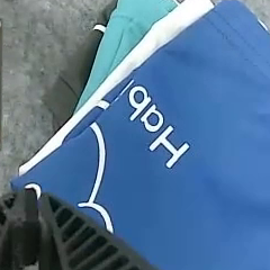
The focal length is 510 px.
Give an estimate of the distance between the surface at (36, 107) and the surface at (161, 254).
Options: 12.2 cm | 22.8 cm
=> 12.2 cm
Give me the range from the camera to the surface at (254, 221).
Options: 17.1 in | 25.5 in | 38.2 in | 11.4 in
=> 11.4 in
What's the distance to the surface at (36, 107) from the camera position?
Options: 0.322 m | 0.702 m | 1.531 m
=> 0.322 m
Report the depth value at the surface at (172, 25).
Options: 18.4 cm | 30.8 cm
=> 30.8 cm
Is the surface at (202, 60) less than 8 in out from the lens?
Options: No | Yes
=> No
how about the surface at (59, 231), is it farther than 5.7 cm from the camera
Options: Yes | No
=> Yes
